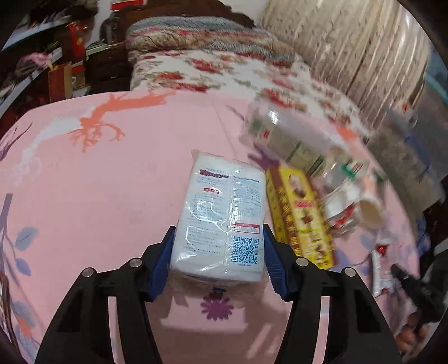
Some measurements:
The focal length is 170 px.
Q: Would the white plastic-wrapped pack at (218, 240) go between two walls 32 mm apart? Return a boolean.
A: False
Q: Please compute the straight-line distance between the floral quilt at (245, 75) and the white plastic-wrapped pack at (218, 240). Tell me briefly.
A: ~826 mm
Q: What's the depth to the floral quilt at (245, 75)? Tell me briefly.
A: 685 mm or so.
